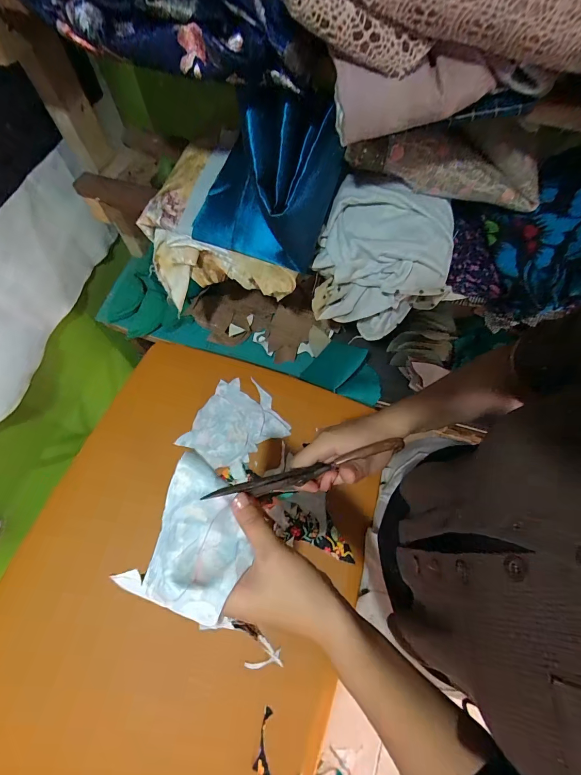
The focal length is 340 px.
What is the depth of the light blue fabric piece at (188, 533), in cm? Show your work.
Endpoints: (203, 459), (126, 591)
Real span ≈ 11.6 cm
Span in the image = √((203 − 126)² + (591 − 459)²) = 153 px
Distance = focal length × real span / span in the image = 340 × 11.6 / 153 = 25.8 cm
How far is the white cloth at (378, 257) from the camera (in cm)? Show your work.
Endpoints: (381, 182), (381, 339)
Real span ≈ 23.5 cm
Span in the image = 339 − 182 = 157 px
Distance = focal length × real span / span in the image = 340 × 23.5 / 157 = 50.9 cm
